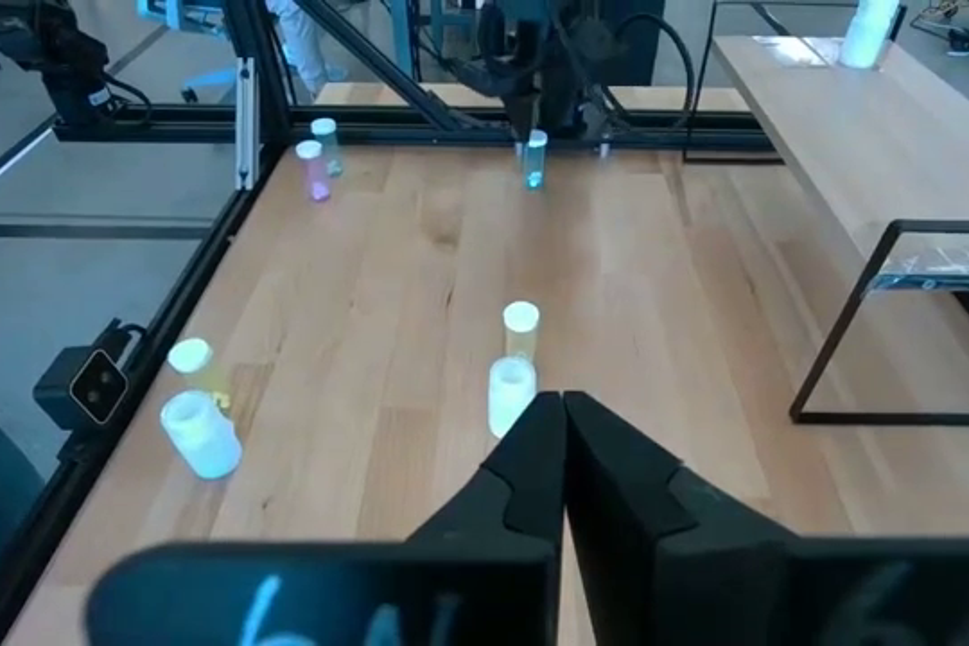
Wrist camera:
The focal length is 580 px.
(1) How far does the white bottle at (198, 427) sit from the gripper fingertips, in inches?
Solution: 13.4 in.
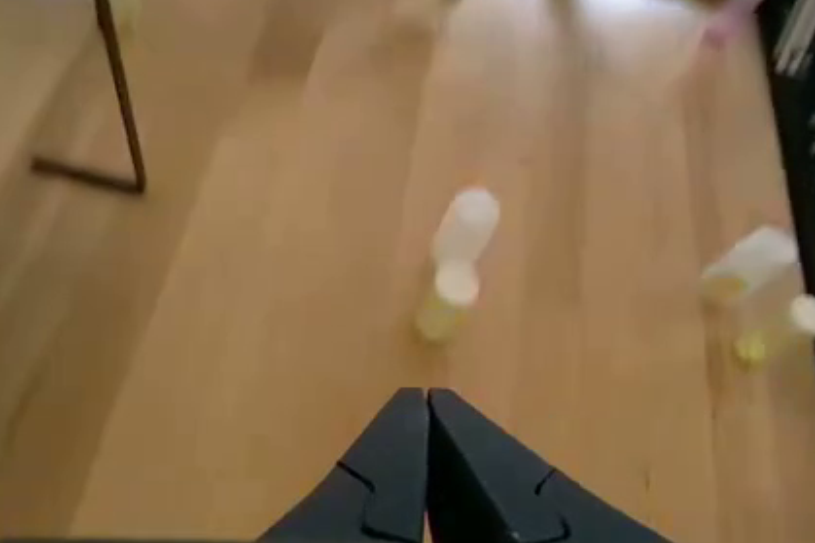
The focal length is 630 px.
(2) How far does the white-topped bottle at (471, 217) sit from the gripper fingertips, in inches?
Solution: 11.8 in.
